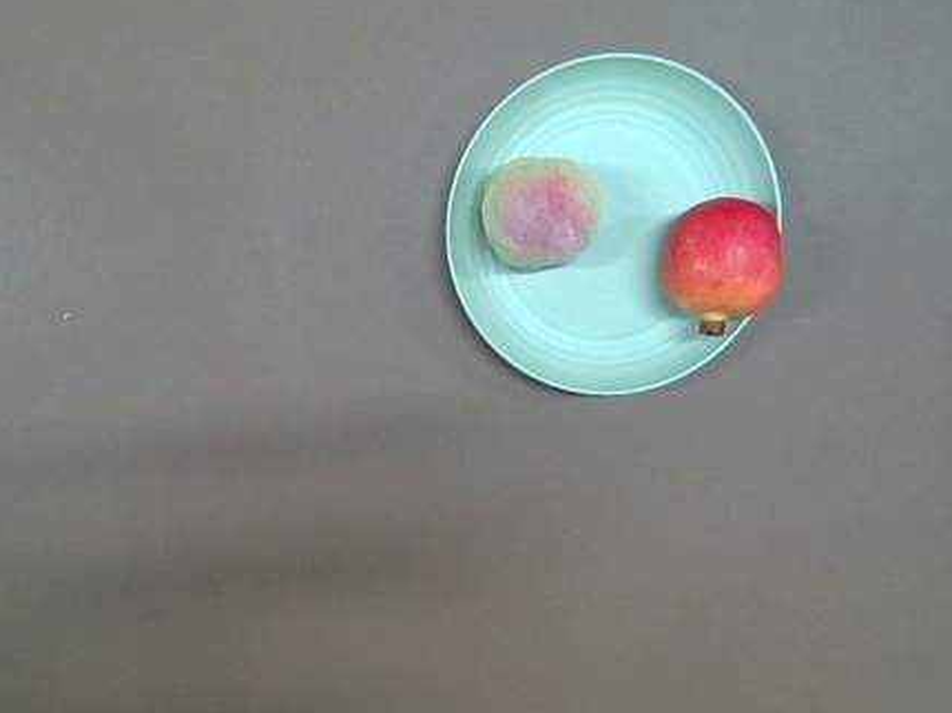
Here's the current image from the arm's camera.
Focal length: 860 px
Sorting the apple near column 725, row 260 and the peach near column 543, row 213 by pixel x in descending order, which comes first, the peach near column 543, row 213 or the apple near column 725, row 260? the apple
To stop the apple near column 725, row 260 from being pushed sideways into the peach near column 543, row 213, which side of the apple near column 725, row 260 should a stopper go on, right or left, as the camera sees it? left
